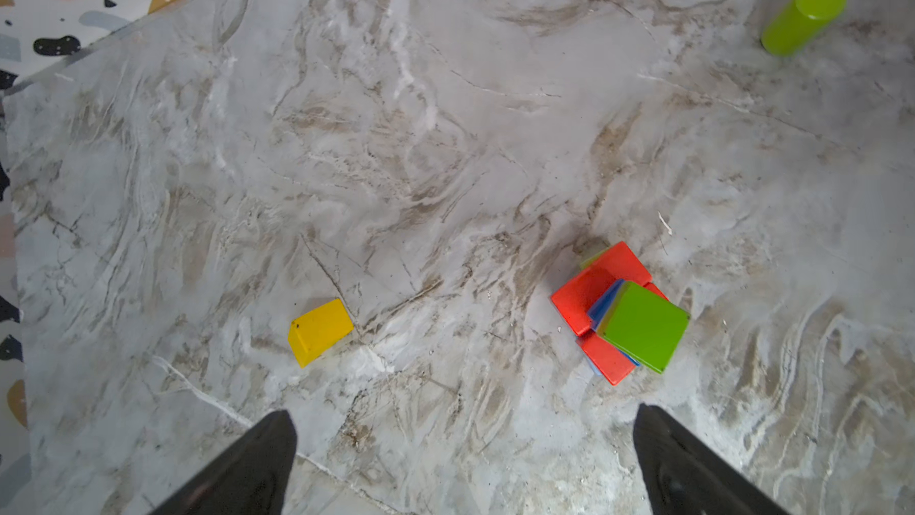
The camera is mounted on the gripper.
To crop the yellow block at (322,327) out of the photo while keeping the lime green cylinder at (817,4), which edge should you trim from: bottom or top? Answer: bottom
Suppose the wrist-camera picture is spun 180 degrees. Of the lime green cylinder at (817,4) or the yellow block at (322,327), which ends up closer to the image's top? Answer: the yellow block
Someone behind the camera is looking at the yellow block at (322,327). Which way should they turn their head to see the lime green cylinder at (817,4), right or left? Answer: right
If you rotated the image a full 360 degrees, which side of the green cube at (644,325) would the yellow block at (322,327) be on, right or left? Answer: left
Suppose a radar at the camera lens pinged once. Would the echo off the lime green cylinder at (817,4) arrive before the echo off the green cube at (644,325)? Answer: no
Adding atmospheric haze in post, where far objects fade toward gray, which of the lime green cylinder at (817,4) or the green cube at (644,325) would keep more of its original color? Answer: the green cube
